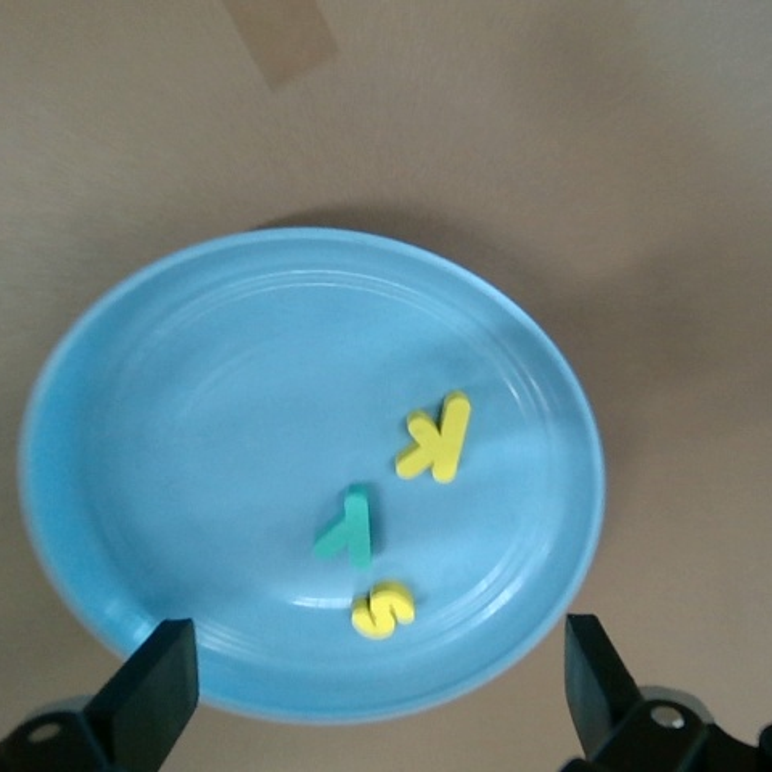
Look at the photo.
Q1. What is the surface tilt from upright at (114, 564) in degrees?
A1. 45

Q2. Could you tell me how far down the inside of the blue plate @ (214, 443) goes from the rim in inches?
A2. 0.9

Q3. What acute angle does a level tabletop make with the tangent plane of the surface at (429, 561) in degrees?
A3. 3

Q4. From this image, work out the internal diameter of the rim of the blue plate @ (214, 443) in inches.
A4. 7.5

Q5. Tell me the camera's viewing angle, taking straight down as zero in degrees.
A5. 22

